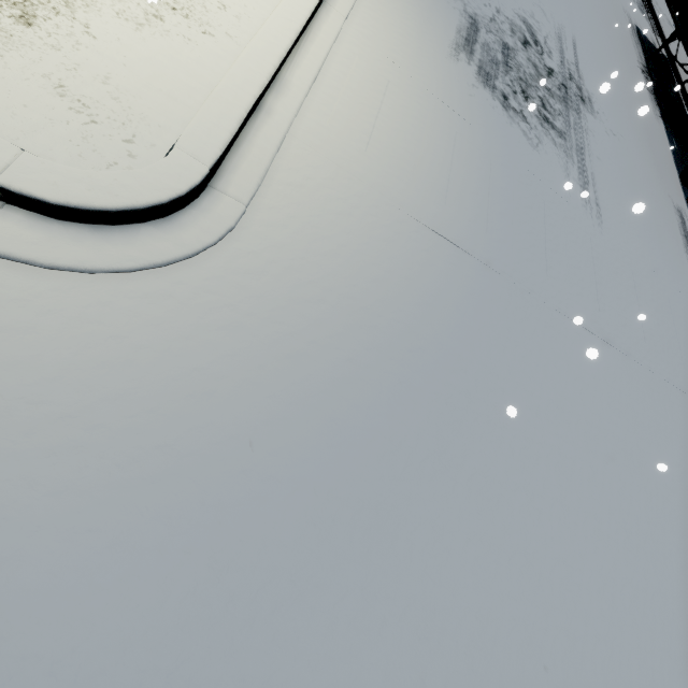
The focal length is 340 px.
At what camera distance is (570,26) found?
1163 cm

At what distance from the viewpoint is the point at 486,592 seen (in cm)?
336

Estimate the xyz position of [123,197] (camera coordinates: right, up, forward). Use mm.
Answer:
(-1720, 1142, 2678)

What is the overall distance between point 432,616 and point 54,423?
11.2 ft

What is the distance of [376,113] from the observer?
16.6 feet

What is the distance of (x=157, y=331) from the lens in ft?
9.06

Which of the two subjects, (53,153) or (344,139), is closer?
(53,153)

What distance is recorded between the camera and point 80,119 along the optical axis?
274 cm

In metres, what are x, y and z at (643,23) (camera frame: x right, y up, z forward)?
(16.44, 17.62, 18.89)

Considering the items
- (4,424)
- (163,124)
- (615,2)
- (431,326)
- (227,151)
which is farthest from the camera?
(615,2)

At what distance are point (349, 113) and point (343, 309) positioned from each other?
301 cm

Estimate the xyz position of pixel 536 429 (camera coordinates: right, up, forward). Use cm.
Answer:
(249, -110, 444)

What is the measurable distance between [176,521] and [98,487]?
0.56 metres

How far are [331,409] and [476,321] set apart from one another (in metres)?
2.47

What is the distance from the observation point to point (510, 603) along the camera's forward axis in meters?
3.45

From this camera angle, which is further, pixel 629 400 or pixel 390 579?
pixel 629 400

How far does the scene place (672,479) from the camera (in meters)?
5.54

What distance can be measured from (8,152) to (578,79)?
13753 mm

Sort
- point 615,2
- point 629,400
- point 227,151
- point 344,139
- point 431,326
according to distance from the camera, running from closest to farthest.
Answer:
point 227,151
point 431,326
point 344,139
point 629,400
point 615,2

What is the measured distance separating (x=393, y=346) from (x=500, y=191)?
4.07 metres

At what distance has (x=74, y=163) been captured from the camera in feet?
8.57

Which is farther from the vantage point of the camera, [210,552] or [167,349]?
[167,349]

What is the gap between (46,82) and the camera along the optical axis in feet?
8.90
